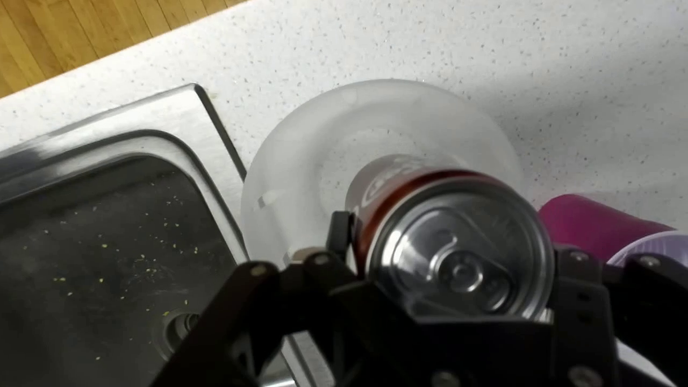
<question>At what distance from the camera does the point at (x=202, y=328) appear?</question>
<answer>3.7 inches</answer>
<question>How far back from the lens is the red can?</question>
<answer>4.6 inches</answer>
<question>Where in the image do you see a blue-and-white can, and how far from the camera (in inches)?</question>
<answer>not found</answer>
